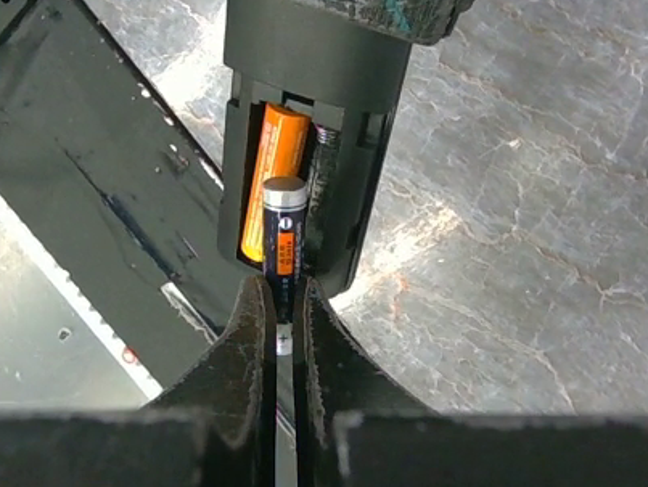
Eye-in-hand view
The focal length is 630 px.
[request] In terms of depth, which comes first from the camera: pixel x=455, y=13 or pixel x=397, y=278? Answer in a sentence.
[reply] Pixel x=455, y=13 is closer.
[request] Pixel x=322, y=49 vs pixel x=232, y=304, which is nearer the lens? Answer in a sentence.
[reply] It looks like pixel x=322, y=49 is nearer.
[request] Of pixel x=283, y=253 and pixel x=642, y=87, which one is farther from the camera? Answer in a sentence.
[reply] Pixel x=642, y=87 is the farther one.
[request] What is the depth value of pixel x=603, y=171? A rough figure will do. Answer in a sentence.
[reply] The depth is 0.28 metres.
